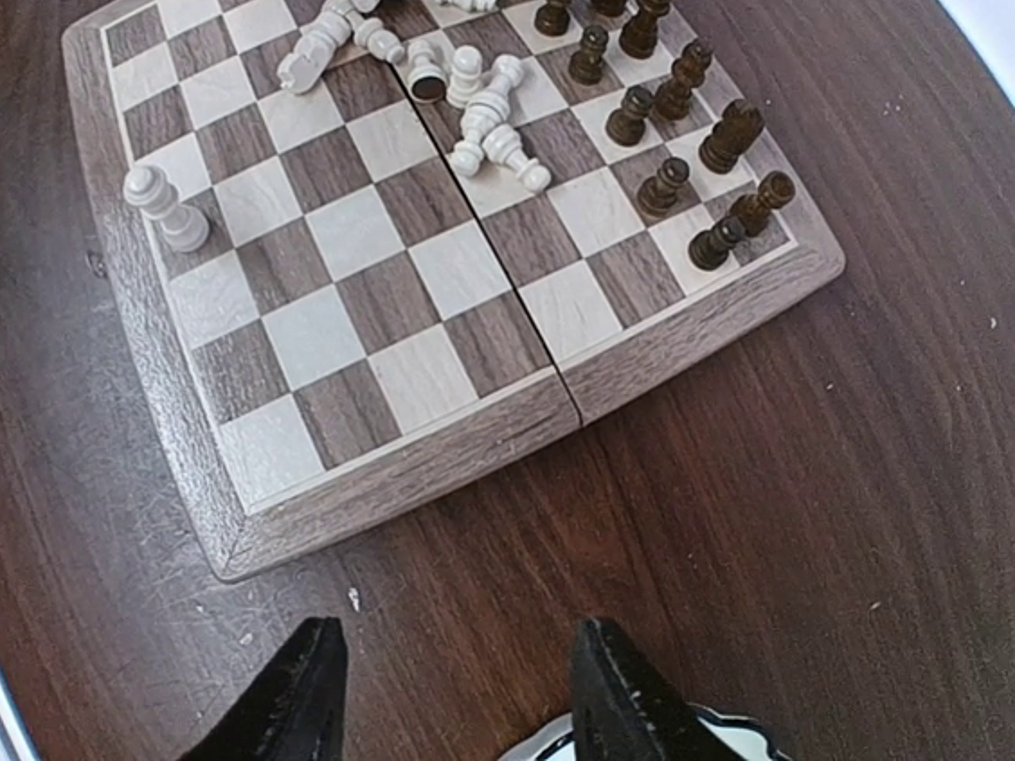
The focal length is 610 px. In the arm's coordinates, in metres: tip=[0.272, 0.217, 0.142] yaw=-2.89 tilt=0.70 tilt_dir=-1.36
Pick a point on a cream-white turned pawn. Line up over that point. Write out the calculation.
Cream-white turned pawn: pixel (501, 144)
Going straight down, the gripper lands at: (446, 568)
Error right in the picture ≈ 0.022 m
Error up in the picture ≈ 0.151 m
Picture right, in the arm's axes = (cos(yaw), sin(yaw)) = (cos(-2.89), sin(-2.89)) = (-0.969, -0.249)
Picture up, in the arm's axes = (-sin(yaw), cos(yaw)) = (0.249, -0.969)
Move = error right × picture right + error up × picture up = 0.022 × (-0.969, -0.249) + 0.151 × (0.249, -0.969) = (0.016, -0.152) m
New position = tip + move = (0.272, 0.217) + (0.016, -0.152) = (0.288, 0.065) m
Length of the move = √(0.016² + (-0.152)²) = 0.153 m
Lined up to begin with (within 0.02 m)? 0.153 ≥ 0.02, so no
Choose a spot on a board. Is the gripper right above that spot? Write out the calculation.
Board: pixel (386, 328)
Going straight down, the gripper lands at: (446, 568)
Error right in the picture ≈ -0.020 m
Error up in the picture ≈ 0.087 m
Picture right, in the arm's axes = (cos(yaw), sin(yaw)) = (cos(-2.89), sin(-2.89)) = (-0.969, -0.249)
Picture up, in the arm's axes = (-sin(yaw), cos(yaw)) = (0.249, -0.969)
Move = error right × picture right + error up × picture up = -0.020 × (-0.969, -0.249) + 0.087 × (0.249, -0.969) = (0.041, -0.079) m
New position = tip + move = (0.272, 0.217) + (0.041, -0.079) = (0.313, 0.138) m
Length of the move = √(0.041² + (-0.079)²) = 0.089 m
Lined up (within 0.02 m)? 0.089 ≥ 0.02, so no
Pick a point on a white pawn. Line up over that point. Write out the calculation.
White pawn: pixel (184, 229)
Going straight down, the gripper lands at: (446, 568)
Error right in the picture ≈ -0.095 m
Error up in the picture ≈ 0.123 m
Picture right, in the arm's axes = (cos(yaw), sin(yaw)) = (cos(-2.89), sin(-2.89)) = (-0.969, -0.249)
Picture up, in the arm's axes = (-sin(yaw), cos(yaw)) = (0.249, -0.969)
Move = error right × picture right + error up × picture up = -0.095 × (-0.969, -0.249) + 0.123 × (0.249, -0.969) = (0.123, -0.096) m
New position = tip + move = (0.272, 0.217) + (0.123, -0.096) = (0.395, 0.121) m
Length of the move = √(0.123² + (-0.096)²) = 0.156 m
Lined up to begin with (within 0.02 m)? 0.156 ≥ 0.02, so no
